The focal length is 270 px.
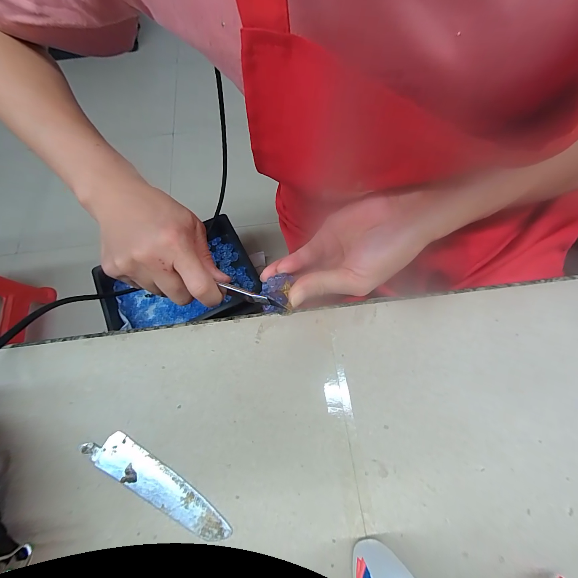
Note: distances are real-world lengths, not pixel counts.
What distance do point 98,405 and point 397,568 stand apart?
0.196 metres

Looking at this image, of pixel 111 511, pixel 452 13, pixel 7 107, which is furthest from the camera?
pixel 7 107

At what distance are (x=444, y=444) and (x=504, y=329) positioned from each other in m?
0.096

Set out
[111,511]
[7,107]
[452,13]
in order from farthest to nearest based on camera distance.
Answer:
[7,107], [111,511], [452,13]

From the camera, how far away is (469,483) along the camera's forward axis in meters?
0.166

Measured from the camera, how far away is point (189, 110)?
1369mm

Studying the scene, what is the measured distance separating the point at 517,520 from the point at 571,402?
8.5 cm

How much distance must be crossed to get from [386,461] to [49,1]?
392mm

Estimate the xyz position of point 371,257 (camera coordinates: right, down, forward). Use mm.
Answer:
(57, -22, 188)

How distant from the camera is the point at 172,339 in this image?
0.203 m

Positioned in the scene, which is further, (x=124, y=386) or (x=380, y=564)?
(x=124, y=386)

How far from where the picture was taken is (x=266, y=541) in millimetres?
156

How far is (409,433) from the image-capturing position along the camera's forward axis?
177 mm

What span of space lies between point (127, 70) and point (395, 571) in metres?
1.652

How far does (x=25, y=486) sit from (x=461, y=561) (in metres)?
0.261

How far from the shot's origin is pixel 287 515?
0.527ft

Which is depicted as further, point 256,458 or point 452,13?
point 256,458

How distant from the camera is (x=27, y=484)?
0.168m

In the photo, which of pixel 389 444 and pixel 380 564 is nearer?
pixel 380 564

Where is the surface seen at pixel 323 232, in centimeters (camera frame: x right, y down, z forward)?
(2.9, -4.7, 22.5)

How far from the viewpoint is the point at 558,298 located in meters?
0.215

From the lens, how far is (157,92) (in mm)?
1251

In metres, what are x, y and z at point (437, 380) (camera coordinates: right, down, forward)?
(0.103, 0.064, 0.189)
